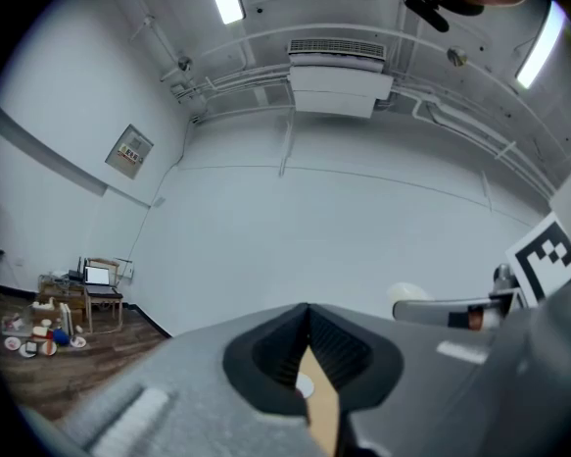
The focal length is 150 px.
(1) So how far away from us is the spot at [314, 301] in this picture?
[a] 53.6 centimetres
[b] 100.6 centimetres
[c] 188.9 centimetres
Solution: b
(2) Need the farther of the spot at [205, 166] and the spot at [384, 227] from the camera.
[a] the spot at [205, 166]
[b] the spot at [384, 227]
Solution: a
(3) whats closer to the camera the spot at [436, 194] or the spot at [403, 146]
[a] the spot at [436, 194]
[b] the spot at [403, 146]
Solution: a
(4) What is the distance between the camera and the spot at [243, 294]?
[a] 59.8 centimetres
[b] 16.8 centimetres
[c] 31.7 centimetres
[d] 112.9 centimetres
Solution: d
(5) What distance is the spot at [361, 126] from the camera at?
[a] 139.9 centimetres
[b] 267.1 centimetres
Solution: a
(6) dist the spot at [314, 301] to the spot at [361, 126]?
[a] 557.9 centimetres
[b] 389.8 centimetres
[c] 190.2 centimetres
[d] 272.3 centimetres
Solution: c
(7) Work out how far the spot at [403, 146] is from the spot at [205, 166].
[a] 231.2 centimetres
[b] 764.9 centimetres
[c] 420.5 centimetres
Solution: a
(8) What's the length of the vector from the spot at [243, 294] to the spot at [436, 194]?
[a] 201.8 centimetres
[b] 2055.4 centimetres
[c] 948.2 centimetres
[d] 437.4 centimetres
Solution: a
